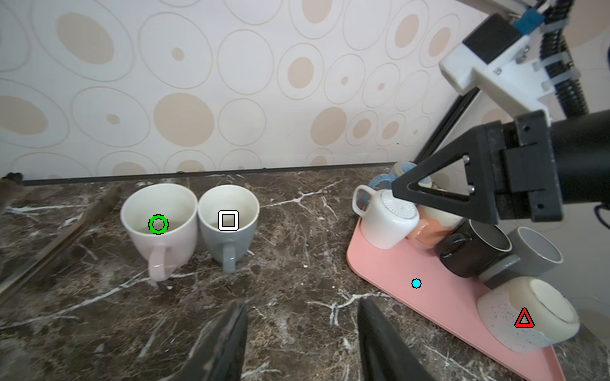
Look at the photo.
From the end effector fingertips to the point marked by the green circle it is 29 cm.
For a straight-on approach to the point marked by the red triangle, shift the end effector 35 cm to the right and 22 cm down.
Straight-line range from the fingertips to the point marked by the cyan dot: 39 cm.
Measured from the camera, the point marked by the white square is 34 cm away.
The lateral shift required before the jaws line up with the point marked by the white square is 11 cm to the left.
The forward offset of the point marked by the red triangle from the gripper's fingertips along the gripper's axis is 15 cm.
